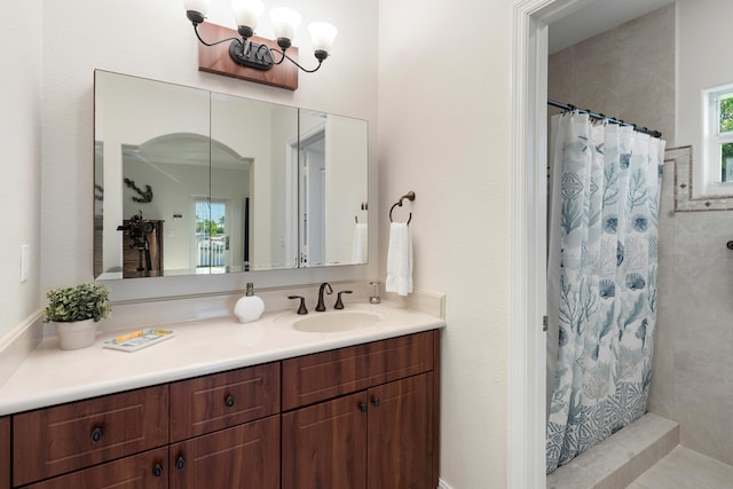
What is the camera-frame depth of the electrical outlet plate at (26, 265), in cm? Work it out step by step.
Edges: (26, 244), (25, 282)
Actual span across the line of sight ≈ 12.0 cm
Span in the image = √((26 − 25)² + (282 − 244)²) = 38 px
Focal length ≈ 350 px
Distance = focal length × actual span ÷ span in the image = 350 × 12.0 ÷ 38 = 110.5 cm
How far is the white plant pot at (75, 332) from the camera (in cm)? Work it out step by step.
Edges: (54, 323), (96, 323)
Actual span across the line of sight ≈ 14.4 cm
Span in the image = 96 − 54 = 42 px
Distance = focal length × actual span ÷ span in the image = 350 × 14.4 ÷ 42 = 120.0 cm
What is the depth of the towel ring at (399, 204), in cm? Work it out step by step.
Edges: (414, 191), (407, 224)
Actual span across the line of sight ≈ 17.4 cm
Span in the image = √((414 − 407)² + (224 − 191)²) = 34 px
Distance = focal length × actual span ÷ span in the image = 350 × 17.4 ÷ 34 = 179.1 cm
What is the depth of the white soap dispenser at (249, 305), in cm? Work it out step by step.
Edges: (249, 282), (249, 322)
Actual span across the line of sight ≈ 18.1 cm
Span in the image = 322 − 282 = 40 px
Distance = focal length × actual span ÷ span in the image = 350 × 18.1 ÷ 40 = 158.4 cm
